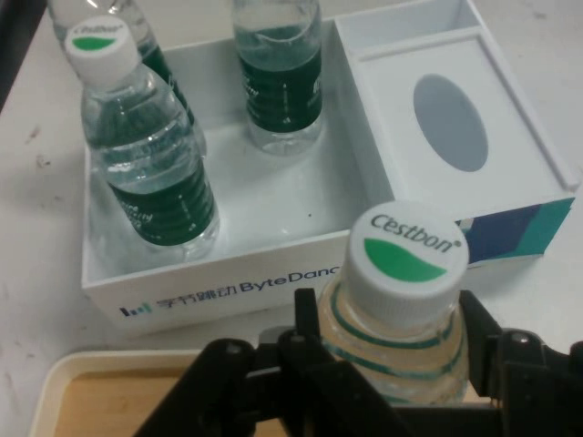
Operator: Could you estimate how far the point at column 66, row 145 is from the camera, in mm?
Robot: 493
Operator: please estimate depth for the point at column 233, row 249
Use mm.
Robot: 417
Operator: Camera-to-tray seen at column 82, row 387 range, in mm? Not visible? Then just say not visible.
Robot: 367
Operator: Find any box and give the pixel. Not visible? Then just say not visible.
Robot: column 228, row 287
